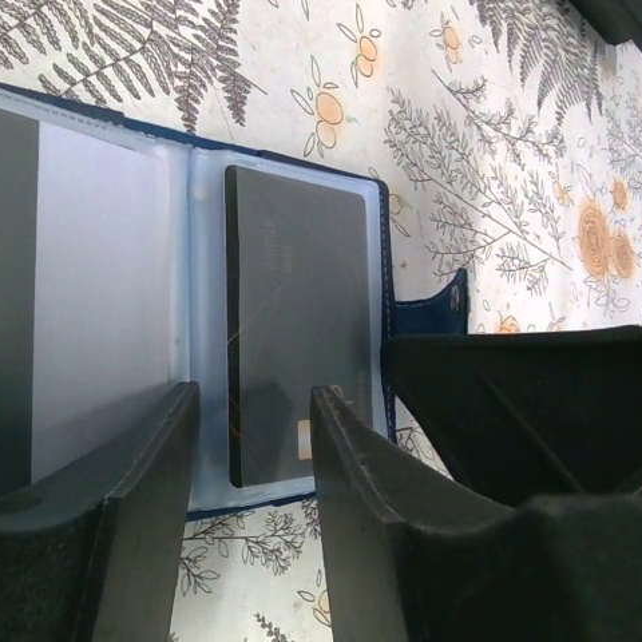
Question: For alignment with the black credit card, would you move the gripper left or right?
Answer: Right.

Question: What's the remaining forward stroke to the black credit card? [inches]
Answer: 0.8 inches.

